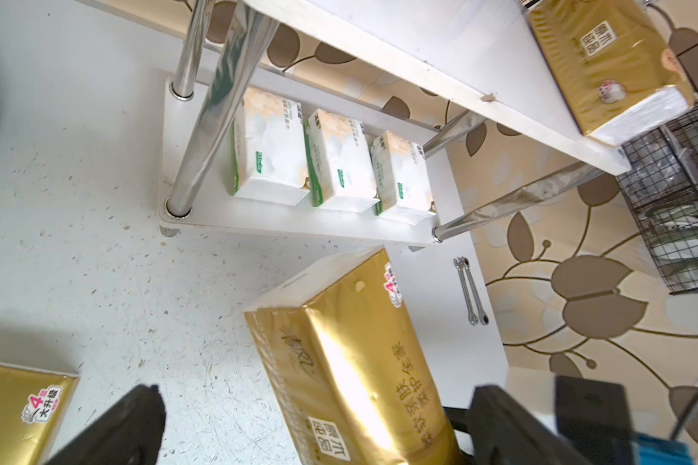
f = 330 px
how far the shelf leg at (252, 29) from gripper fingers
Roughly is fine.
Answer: About 0.17 meters.
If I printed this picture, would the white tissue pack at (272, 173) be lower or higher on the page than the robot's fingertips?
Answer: Higher.
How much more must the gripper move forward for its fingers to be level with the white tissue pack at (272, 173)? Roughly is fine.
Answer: About 0.31 meters.
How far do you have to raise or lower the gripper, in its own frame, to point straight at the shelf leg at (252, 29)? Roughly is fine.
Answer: 0.09 meters up.
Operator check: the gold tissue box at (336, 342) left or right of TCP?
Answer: Right.
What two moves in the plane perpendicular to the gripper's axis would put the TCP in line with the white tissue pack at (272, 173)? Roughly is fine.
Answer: 0.05 meters to the left, 0.04 meters down.
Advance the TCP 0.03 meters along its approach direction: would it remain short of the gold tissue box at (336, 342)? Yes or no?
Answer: Yes.
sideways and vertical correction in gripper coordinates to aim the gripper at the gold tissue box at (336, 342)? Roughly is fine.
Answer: 0.01 meters to the right, 0.04 meters down.
